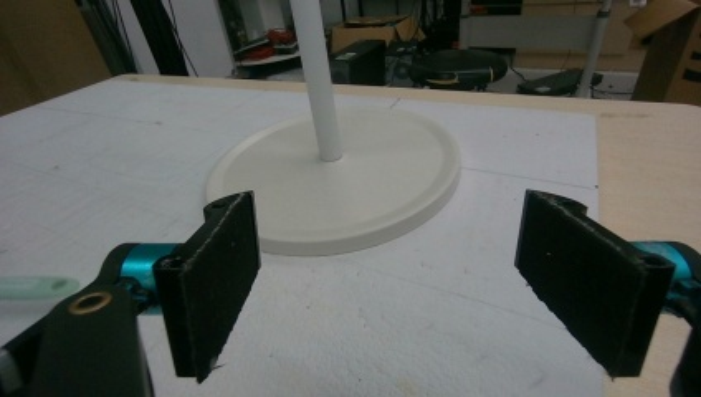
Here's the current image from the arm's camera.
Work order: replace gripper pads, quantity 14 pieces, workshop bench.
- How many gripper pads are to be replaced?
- The work order calls for 14 gripper pads to be replaced.
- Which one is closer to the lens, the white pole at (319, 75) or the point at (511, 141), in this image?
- the white pole
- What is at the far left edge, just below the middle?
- A pale green handle
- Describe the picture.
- An open black gripper with teal parts faces a round white base with an upright pole, on a table covered by a white sheet, with a cluttered room behind.
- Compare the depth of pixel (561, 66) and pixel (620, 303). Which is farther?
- pixel (561, 66)
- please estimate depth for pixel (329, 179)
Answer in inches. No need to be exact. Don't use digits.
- eleven inches
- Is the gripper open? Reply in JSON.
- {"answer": "yes"}
